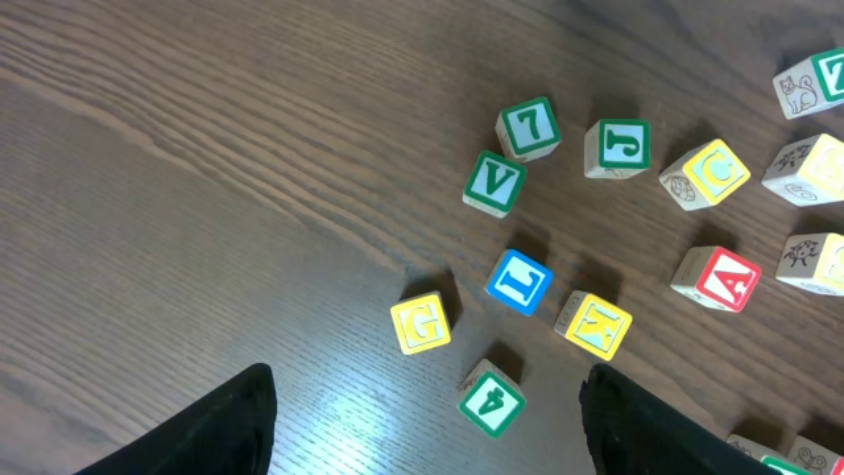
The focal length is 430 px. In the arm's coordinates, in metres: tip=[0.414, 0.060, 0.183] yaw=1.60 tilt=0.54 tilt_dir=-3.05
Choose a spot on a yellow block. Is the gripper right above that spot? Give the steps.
Yellow block: pixel (420, 322)
Where the gripper would land: (432, 317)
Gap right in the picture ~ -0.007 m
Gap up in the picture ~ -0.003 m
Picture right, in the arm's axes = (cos(yaw), sin(yaw)) = (cos(1.60), sin(1.60)) = (-0.029, 1.000)
Picture up, in the arm's axes = (-sin(yaw), cos(yaw)) = (-1.000, -0.029)
Move = gap right * picture right + gap up * picture up = -0.007 * (-0.029, 1.000) + (-0.003) * (-1.000, -0.029) = (0.003, -0.007) m
Target = tip + move = (0.414, 0.060) + (0.003, -0.007) = (0.417, 0.053) m
Distance to move = sqrt(0.003**2 + (-0.007)**2) = 0.008 m
Lined up (within 0.02 m)? 0.008 < 0.02, so yes
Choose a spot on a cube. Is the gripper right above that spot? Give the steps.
Cube: pixel (525, 126)
Where the gripper would land: (432, 317)
Gap right in the picture ~ 0.055 m
Gap up in the picture ~ 0.115 m
Picture right, in the arm's axes = (cos(yaw), sin(yaw)) = (cos(1.60), sin(1.60)) = (-0.029, 1.000)
Picture up, in the arm's axes = (-sin(yaw), cos(yaw)) = (-1.000, -0.029)
Move = gap right * picture right + gap up * picture up = 0.055 * (-0.029, 1.000) + 0.115 * (-1.000, -0.029) = (-0.117, 0.052) m
Target = tip + move = (0.414, 0.060) + (-0.117, 0.052) = (0.297, 0.112) m
Distance to move = sqrt((-0.117)**2 + 0.052**2) = 0.128 m
Lined up (within 0.02 m)? 0.128 >= 0.02, so no
